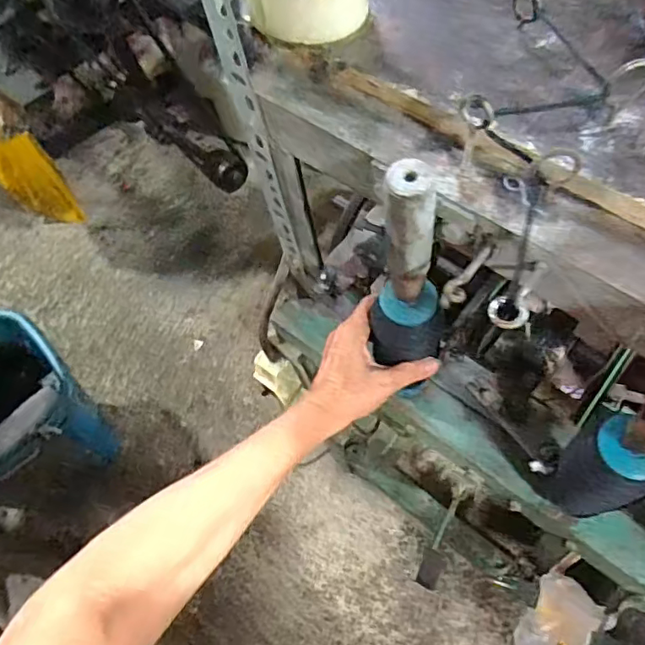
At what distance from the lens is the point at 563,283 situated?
0.331 metres

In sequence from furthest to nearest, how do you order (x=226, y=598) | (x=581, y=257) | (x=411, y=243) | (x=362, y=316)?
(x=226, y=598) > (x=362, y=316) > (x=411, y=243) > (x=581, y=257)

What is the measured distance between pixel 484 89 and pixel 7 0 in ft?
3.208

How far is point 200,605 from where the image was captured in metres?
1.195

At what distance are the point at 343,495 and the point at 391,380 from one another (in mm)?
908

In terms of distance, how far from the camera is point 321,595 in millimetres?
1207

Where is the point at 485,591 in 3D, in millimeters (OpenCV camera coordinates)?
(350, 577, 1174)

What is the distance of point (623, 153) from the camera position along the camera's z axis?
331 millimetres

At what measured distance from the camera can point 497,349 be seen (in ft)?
1.706

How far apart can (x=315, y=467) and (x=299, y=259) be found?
0.817 meters

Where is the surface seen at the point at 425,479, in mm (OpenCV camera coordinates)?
(252, 382, 1338)

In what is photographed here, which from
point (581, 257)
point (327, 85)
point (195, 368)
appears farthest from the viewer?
point (195, 368)

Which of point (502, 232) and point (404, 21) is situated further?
point (404, 21)

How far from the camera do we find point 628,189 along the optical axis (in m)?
0.314

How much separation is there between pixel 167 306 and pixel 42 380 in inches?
20.09

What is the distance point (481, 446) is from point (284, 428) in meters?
0.253

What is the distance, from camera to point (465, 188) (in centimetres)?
35.2

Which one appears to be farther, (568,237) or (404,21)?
(404,21)

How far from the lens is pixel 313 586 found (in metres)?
1.216

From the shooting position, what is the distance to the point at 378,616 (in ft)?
3.862

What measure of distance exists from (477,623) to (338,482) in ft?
1.362

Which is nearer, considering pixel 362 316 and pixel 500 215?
pixel 500 215

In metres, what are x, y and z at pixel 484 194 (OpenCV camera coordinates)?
(0.104, -0.082, 0.346)
